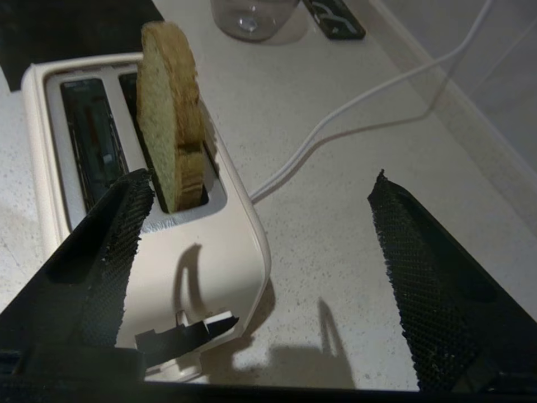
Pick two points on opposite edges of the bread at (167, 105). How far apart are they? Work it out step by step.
Physical size: about 10.9 cm
Endpoints: (155, 22), (184, 209)
Apparent size = sqrt((184 - 155)^2 + (209 - 22)^2) = 189 px
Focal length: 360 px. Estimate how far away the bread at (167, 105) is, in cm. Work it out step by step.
Distance from the camera = focal length * physical size / apparent size = 360 * 10.9 / 189 = 20.8 cm
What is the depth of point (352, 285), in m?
0.400
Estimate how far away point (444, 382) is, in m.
0.076
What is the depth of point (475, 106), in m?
0.539
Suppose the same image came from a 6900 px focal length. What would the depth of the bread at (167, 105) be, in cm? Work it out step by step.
Distance from the camera = focal length * physical size / apparent size = 6900 * 10.9 / 189 = 397.9 cm
